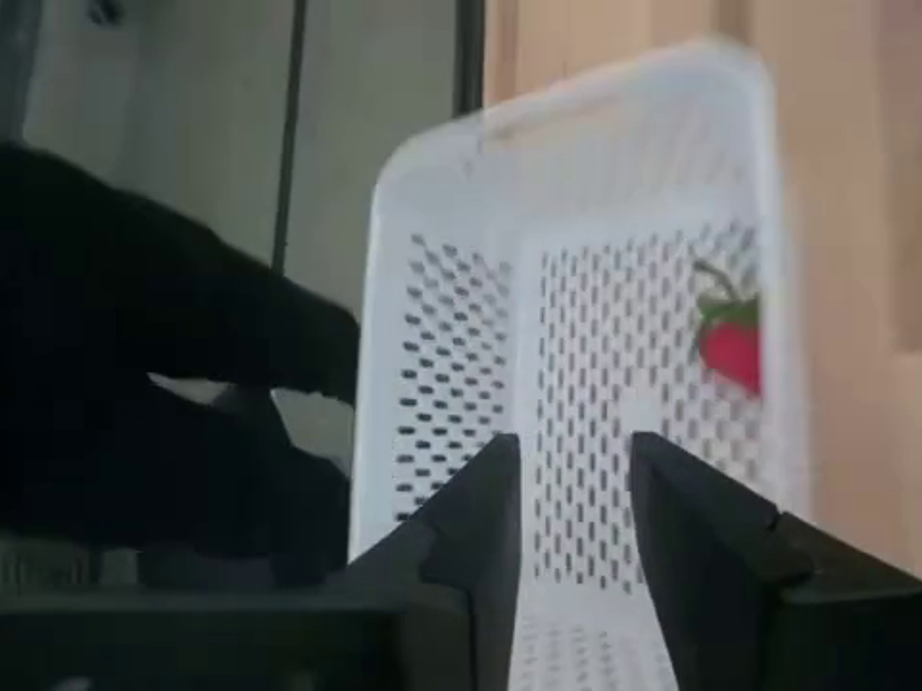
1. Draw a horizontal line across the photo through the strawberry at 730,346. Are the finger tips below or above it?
The finger tips appear below the strawberry at 730,346 in the photo.
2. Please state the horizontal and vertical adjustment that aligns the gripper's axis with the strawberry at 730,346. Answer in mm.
Shift 69mm to the right and 25mm down.
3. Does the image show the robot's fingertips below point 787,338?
Yes.
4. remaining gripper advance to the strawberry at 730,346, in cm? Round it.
12cm from the fingertips.
